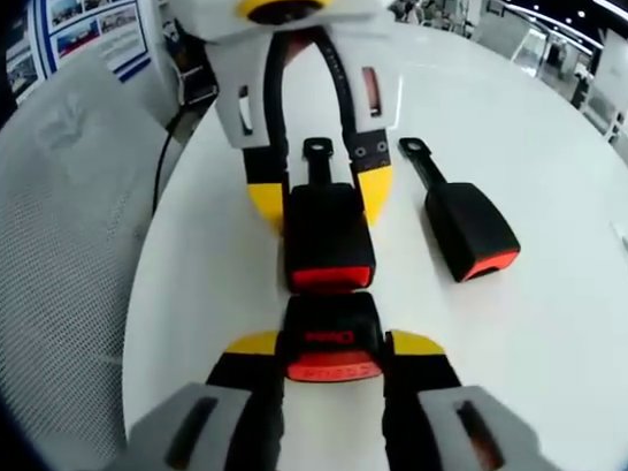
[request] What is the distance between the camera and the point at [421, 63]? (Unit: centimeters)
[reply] 40.4 cm
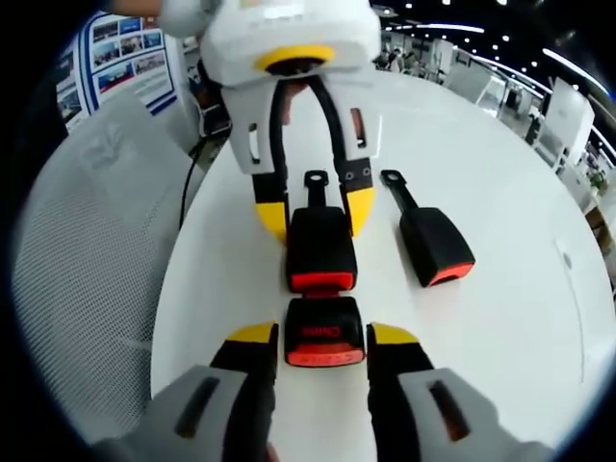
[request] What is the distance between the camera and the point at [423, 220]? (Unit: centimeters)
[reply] 16.0 cm
